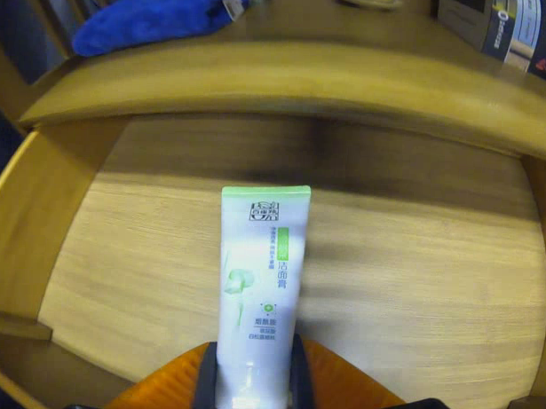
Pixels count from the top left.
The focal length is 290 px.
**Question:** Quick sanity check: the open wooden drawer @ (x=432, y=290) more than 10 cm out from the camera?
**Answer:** yes

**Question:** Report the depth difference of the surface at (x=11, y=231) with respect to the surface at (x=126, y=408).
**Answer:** Roughly 10.4 cm farther from the camera.

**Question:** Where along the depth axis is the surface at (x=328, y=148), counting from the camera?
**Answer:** The surface at (x=328, y=148) sits about 25.9 cm away.

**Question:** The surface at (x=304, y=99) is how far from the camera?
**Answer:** Its depth is about 16.0 cm.

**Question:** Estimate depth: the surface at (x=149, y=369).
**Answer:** Roughly 17.1 cm from the viewpoint.

